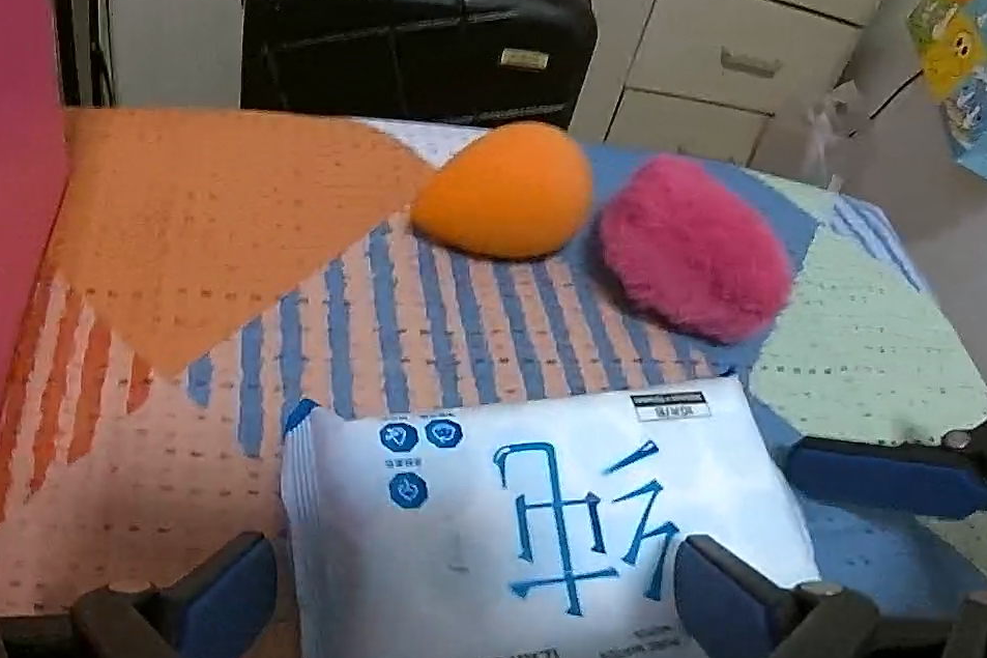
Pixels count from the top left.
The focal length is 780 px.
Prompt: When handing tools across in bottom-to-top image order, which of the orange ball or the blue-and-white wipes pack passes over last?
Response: The orange ball

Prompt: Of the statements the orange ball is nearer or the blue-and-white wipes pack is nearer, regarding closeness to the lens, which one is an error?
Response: The orange ball is nearer

